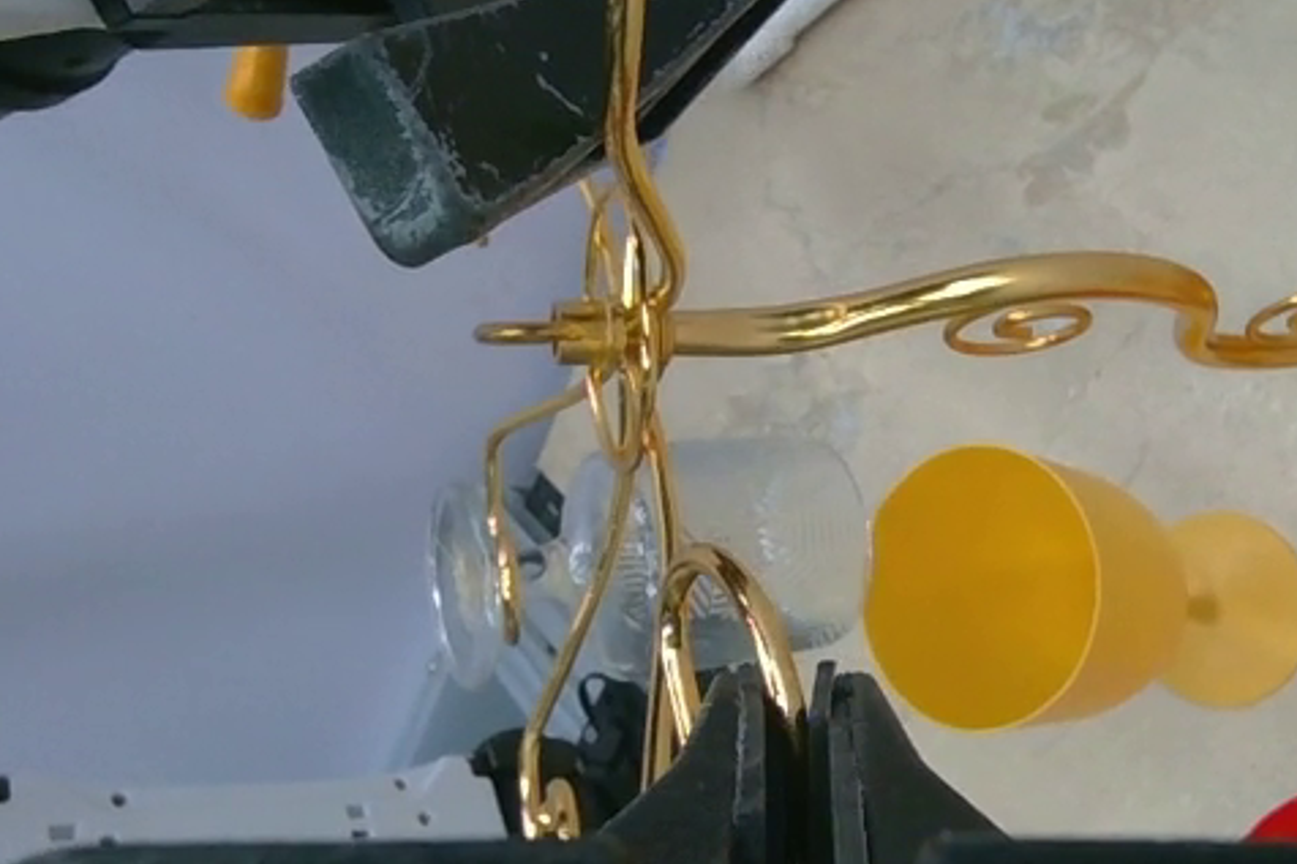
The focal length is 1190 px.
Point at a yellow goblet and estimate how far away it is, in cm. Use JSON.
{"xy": [1050, 600], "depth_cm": 37.8}
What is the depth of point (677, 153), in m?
0.72
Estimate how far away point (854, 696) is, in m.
0.12
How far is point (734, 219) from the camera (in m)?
0.68
